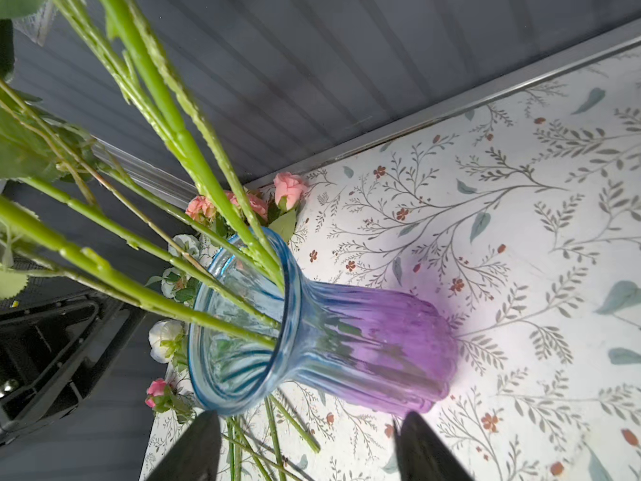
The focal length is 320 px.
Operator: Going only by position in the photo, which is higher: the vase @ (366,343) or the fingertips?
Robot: the vase @ (366,343)
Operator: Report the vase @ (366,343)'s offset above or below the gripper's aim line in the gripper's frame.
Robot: down 67 mm
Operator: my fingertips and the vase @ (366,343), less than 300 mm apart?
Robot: yep
